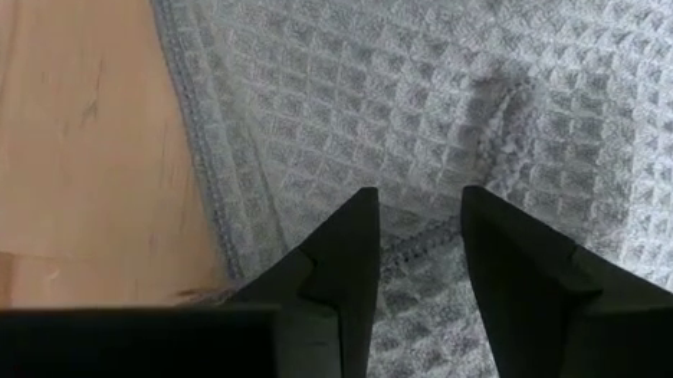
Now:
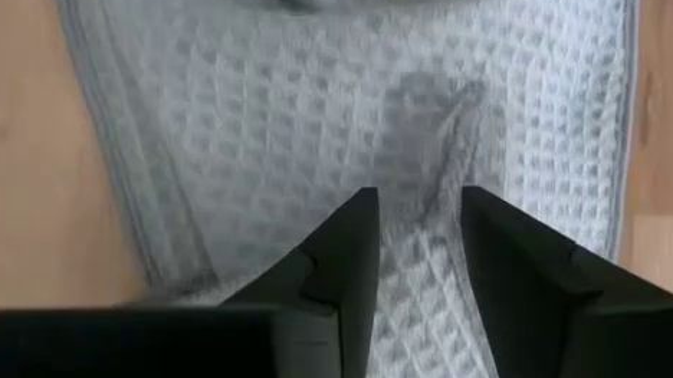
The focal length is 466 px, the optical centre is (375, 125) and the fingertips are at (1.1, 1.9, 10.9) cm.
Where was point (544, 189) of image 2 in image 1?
out of view
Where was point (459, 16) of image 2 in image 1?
out of view
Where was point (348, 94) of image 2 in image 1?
[455, 83]
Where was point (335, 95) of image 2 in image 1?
[440, 85]
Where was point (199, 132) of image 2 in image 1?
[285, 119]
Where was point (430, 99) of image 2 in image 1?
[546, 94]
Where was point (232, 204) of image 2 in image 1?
[315, 198]
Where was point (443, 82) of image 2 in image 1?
[562, 75]
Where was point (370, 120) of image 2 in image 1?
[477, 112]
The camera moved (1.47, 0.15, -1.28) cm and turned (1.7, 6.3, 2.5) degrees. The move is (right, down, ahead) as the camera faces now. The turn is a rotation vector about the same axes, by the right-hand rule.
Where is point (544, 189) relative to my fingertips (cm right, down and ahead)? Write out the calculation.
In image 1: out of view, so can't triangulate
Depth by eye: about 15.0 cm
Right of the camera = (x - centre x) * depth / focal length = (544 - 375) * 15.0 / 466 = 5.4 cm
Down from the camera = (y - centre y) * depth / focal length = (189 - 125) * 15.0 / 466 = 2.1 cm
Offset = (right, down, depth) - fingertips = (5.4, 2.1, 15.0) - (1.1, 1.9, 10.9) = (4.3, 0.2, 4.1) cm
Between the fingers? no
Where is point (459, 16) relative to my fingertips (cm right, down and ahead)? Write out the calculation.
In image 1: out of view, so can't triangulate
Depth by eye: about 14.3 cm
Right of the camera = (x - centre x) * depth / focal length = (459 - 375) * 14.3 / 466 = 2.6 cm
Down from the camera = (y - centre y) * depth / focal length = (16 - 125) * 14.3 / 466 = -3.3 cm
Offset = (right, down, depth) - fingertips = (2.6, -3.3, 14.3) - (1.1, 1.9, 10.9) = (1.5, -5.2, 3.4) cm
Between the fingers? no
